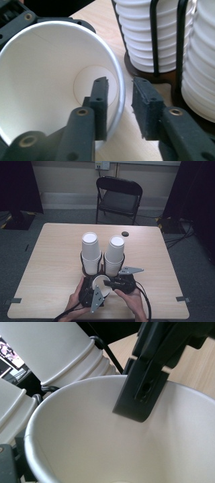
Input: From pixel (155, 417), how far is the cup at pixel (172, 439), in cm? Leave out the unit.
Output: 1.8
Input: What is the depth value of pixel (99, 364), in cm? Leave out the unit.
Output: 17.7
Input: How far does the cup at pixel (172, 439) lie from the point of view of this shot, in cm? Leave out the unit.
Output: 9.4
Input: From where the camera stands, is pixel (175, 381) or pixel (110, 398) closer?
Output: pixel (110, 398)
